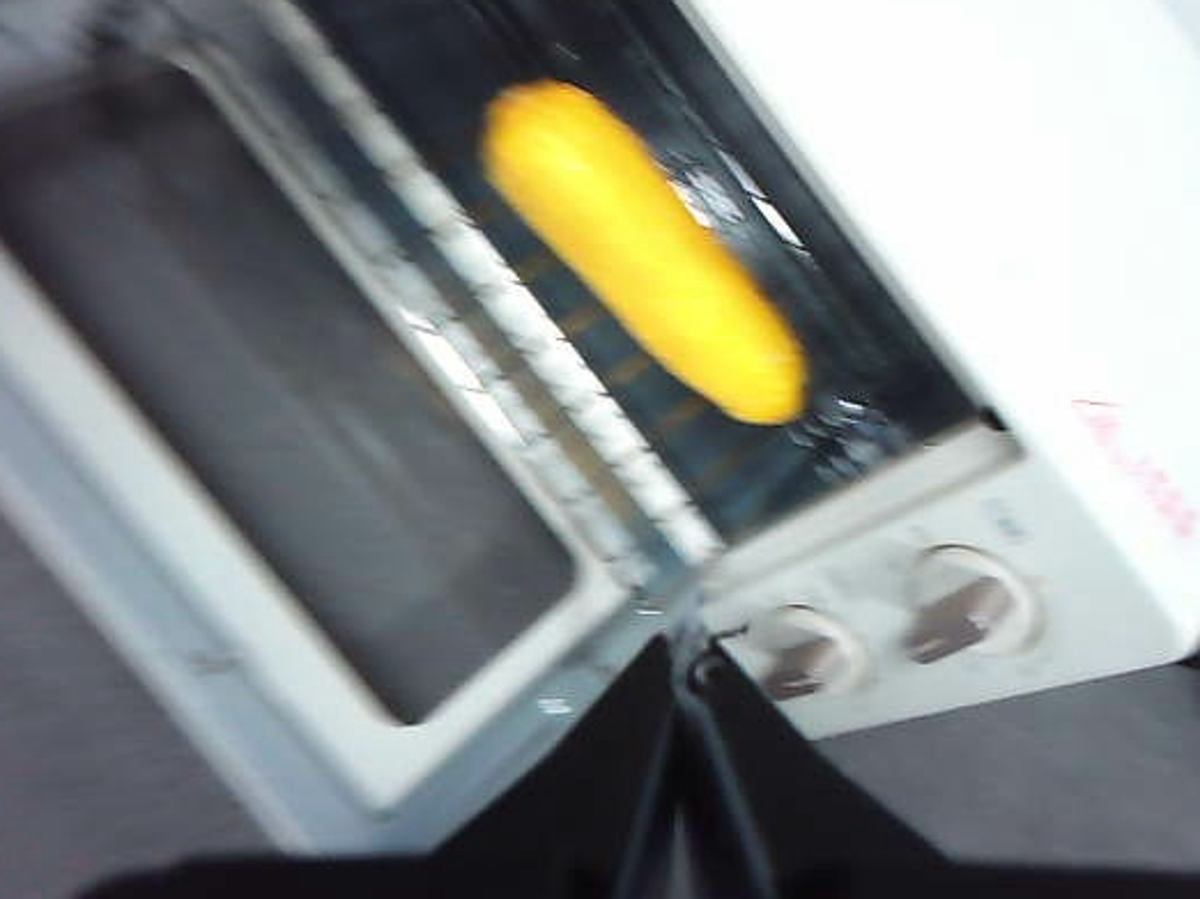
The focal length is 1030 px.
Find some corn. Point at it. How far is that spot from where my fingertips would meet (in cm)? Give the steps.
Where the fingertips would meet: at (693, 709), depth ≈ 12.3 cm
Corn: at (647, 247), depth ≈ 33.0 cm
Forward = object depth - fingertip depth = 33.0 - 12.3 = 20.7 cm
Right of the fingertips ≈ -1.3 cm
Down from the fingertips ≈ -9.8 cm
Total distance = √(forward² + right² + down²) = √(20.7² + (-1.3)² + (-9.8)²) = 22.9 cm
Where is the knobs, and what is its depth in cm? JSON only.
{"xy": [964, 612], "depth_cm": 28.2}
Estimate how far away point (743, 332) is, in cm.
33.6
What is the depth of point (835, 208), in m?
0.263
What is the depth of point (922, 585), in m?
0.305
